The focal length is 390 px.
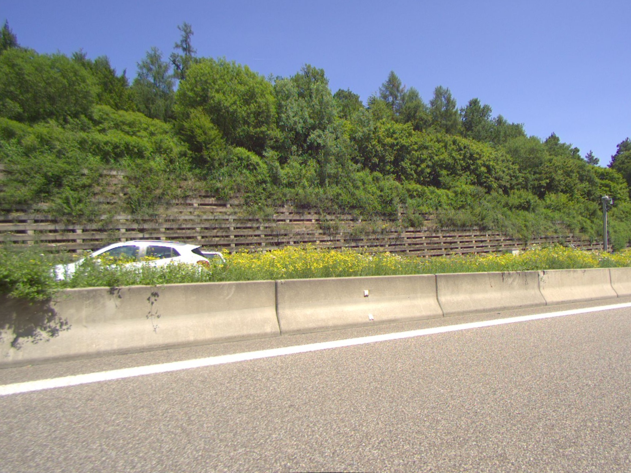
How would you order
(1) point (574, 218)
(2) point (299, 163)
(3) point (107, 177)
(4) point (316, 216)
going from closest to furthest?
(3) point (107, 177)
(4) point (316, 216)
(2) point (299, 163)
(1) point (574, 218)

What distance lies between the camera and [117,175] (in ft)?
87.5

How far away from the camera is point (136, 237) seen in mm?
26278

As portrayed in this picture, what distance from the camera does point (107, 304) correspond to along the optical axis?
16.8ft

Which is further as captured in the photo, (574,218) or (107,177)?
(574,218)

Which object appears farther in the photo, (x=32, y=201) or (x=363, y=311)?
(x=32, y=201)

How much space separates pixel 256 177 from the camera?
3099 centimetres

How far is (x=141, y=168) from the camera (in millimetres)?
27405

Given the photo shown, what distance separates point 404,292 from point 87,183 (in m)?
24.9

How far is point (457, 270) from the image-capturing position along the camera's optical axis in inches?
378

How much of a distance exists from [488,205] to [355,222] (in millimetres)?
19011

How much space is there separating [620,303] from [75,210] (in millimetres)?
27440

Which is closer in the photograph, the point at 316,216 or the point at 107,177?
the point at 107,177

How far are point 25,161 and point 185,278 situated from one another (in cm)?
2471

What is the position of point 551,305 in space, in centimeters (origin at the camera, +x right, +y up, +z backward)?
(557, -156, -890)

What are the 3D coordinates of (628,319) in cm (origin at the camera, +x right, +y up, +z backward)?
(617, -157, -738)

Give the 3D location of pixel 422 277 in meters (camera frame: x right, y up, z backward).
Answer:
(2.16, -0.79, -7.72)

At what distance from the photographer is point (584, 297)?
33.5ft

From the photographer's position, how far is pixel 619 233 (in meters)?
56.6

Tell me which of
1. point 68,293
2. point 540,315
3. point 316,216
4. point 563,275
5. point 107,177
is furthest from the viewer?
point 316,216

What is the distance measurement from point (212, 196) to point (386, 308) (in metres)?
24.4

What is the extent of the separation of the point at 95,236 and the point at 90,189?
298 centimetres

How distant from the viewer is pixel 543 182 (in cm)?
5410
